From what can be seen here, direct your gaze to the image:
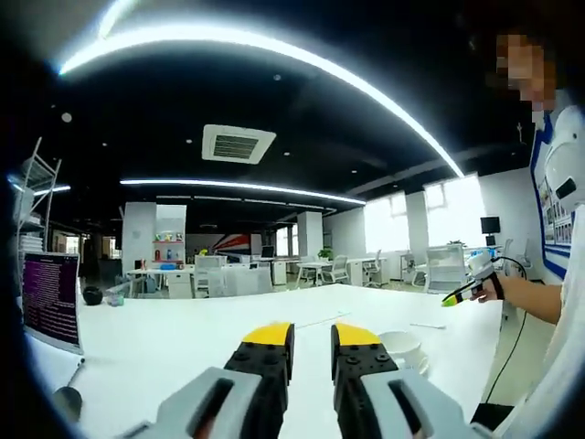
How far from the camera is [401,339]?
1.071ft

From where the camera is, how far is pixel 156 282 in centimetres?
382.4

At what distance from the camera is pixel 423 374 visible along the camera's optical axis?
247 mm

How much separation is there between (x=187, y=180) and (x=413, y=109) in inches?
160.23

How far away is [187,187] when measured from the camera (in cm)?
395.1

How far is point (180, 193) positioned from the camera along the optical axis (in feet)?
13.534

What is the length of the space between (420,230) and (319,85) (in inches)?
167.06

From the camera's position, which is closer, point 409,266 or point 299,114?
point 299,114

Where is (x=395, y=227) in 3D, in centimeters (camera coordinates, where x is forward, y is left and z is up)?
(514.6, -252.8, 29.5)

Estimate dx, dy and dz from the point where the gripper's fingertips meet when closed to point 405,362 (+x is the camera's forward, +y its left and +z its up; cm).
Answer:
(12.6, -17.2, -16.6)

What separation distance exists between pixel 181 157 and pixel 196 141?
56.3cm

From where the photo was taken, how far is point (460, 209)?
3413 mm

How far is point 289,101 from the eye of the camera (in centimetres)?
177.5

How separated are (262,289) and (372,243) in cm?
512.6

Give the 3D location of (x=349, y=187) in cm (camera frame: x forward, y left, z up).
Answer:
(473.2, -108.0, 128.6)

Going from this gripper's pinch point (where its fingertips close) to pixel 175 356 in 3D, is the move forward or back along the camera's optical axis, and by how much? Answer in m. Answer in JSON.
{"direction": "forward", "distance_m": 0.197}

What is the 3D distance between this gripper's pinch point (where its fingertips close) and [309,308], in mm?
744

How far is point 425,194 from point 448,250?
332.5 cm

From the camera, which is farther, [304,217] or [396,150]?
[304,217]

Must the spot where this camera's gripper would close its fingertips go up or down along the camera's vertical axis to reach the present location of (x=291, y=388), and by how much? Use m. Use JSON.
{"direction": "down", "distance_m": 0.222}

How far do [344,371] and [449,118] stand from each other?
3210 mm

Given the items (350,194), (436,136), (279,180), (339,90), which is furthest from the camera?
(350,194)

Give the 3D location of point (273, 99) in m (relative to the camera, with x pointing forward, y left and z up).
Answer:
(1.718, 0.372, 1.534)

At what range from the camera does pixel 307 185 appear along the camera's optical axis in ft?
14.554

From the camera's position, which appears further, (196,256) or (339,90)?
(196,256)

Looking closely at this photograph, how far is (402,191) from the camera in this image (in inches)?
190.54

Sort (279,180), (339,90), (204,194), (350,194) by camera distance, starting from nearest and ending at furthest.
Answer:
(339,90) → (279,180) → (204,194) → (350,194)
